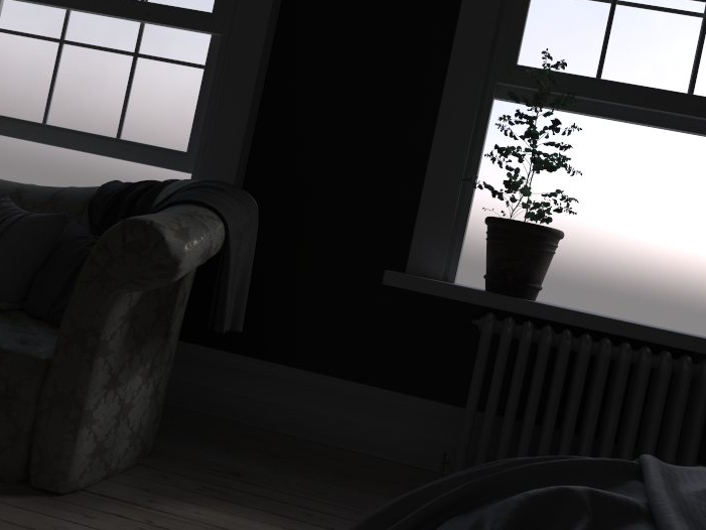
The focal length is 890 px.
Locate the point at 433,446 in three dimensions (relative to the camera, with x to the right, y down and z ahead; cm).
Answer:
(39, 88, 436)

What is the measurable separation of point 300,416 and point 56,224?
155cm

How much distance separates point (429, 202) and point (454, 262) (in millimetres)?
314

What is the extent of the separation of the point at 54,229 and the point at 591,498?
2.86m

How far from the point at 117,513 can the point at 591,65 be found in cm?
287

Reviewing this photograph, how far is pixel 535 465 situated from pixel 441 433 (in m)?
2.74

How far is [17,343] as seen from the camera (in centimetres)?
311

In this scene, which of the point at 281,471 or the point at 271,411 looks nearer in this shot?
the point at 281,471

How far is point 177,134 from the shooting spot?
463 cm

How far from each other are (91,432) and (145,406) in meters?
0.39

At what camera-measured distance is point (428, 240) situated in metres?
4.27

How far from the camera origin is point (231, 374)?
4566 millimetres

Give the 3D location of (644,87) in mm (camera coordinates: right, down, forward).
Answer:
(1362, -832, 4124)

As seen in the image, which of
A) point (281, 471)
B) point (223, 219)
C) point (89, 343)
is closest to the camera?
point (89, 343)

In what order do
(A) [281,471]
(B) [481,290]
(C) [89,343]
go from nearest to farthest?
(C) [89,343] → (A) [281,471] → (B) [481,290]

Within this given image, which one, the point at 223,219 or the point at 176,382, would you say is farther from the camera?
the point at 176,382

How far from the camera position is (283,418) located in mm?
4488

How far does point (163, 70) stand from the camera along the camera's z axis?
4.65 metres

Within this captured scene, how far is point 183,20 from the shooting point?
4551mm

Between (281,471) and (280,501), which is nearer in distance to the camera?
(280,501)

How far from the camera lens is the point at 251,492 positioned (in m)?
3.42

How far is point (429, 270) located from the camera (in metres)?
4.27

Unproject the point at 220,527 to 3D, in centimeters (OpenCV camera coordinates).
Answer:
(-43, 86, 296)
